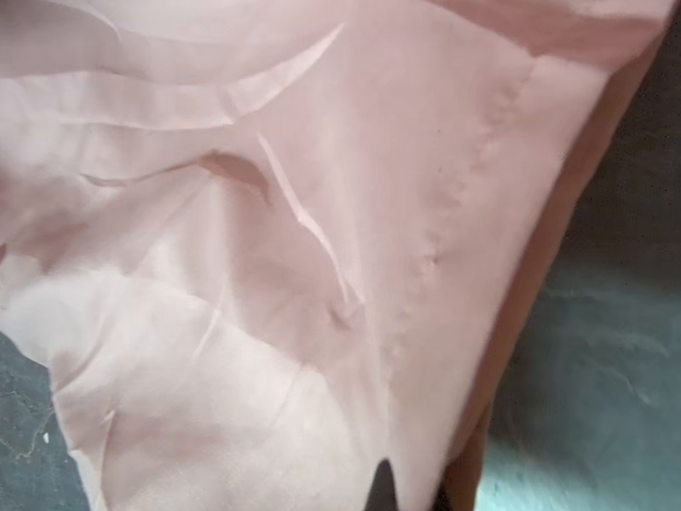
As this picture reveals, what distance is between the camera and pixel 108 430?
0.246m

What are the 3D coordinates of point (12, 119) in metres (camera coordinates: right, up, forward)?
(-0.195, 0.079, 0.316)

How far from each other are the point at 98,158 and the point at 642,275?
0.868ft

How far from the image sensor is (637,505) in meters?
0.159

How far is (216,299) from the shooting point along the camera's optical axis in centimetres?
20.6

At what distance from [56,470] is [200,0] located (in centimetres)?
30.7

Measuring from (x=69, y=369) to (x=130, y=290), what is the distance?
66 millimetres

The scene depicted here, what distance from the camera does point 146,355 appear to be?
9.21 inches

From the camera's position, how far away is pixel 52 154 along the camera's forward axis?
29.8cm

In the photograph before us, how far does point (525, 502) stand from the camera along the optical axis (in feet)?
0.595

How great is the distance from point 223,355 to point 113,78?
15.2 centimetres

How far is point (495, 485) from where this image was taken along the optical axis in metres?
0.188

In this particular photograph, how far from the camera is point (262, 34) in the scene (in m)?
0.206

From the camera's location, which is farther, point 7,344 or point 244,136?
point 7,344

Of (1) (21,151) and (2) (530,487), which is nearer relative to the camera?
(2) (530,487)

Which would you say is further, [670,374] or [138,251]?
[138,251]

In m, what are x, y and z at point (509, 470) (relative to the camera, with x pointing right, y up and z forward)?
(0.065, -0.075, 0.185)
